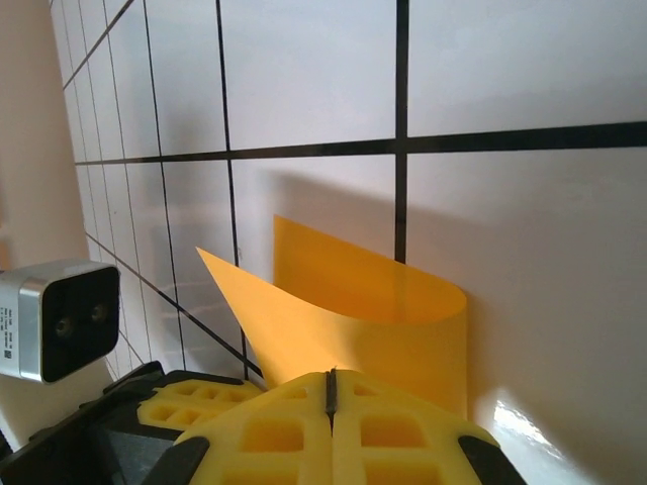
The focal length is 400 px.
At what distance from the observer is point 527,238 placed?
0.262 ft

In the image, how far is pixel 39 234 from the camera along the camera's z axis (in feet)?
1.91

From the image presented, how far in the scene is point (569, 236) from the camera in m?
0.07

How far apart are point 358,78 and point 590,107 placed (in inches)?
2.33

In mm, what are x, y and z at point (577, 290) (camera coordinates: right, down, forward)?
(47, 8, 74)

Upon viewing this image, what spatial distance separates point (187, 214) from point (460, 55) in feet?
0.60

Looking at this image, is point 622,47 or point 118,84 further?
point 118,84

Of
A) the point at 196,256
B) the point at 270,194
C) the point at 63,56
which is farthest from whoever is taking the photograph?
the point at 63,56

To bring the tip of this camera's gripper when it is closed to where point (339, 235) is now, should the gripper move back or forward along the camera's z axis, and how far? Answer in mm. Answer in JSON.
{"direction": "forward", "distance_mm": 33}

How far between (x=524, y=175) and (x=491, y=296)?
0.088ft

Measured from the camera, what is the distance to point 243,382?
19.0 centimetres

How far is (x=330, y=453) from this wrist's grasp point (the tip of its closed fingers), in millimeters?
34

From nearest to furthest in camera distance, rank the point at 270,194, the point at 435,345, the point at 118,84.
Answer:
the point at 435,345 → the point at 270,194 → the point at 118,84

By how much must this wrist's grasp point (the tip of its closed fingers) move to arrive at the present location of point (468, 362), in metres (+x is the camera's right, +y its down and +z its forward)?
(0.033, -0.007, 0.002)

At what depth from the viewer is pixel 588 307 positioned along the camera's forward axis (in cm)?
7.3

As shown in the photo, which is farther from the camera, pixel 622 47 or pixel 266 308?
pixel 266 308

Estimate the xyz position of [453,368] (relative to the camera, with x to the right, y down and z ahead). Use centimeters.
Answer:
(3.1, 2.9, 9.4)

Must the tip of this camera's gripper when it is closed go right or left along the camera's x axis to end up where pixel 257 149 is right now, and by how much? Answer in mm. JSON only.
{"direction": "left", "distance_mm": 28}

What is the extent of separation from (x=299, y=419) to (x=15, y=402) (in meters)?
0.15

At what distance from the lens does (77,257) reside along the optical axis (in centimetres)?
60.8

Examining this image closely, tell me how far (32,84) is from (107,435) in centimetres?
60.0

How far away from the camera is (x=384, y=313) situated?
115 mm

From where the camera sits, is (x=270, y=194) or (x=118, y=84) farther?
(x=118, y=84)

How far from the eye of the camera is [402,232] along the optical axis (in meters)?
0.10

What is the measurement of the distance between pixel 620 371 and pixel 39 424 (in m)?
0.20

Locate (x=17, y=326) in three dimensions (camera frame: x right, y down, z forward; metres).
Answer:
(-0.115, 0.030, 0.149)

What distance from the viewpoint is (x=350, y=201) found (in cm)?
11.9
